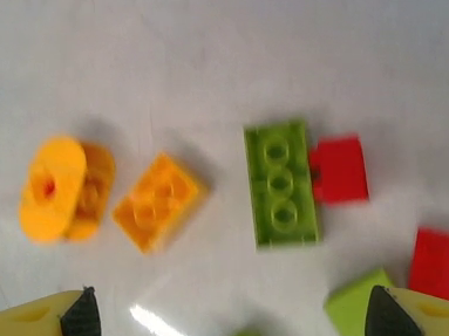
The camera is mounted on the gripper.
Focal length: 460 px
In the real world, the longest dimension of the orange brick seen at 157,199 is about 50 mm.
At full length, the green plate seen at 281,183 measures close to 61 mm.
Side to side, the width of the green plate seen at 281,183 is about 31 mm.
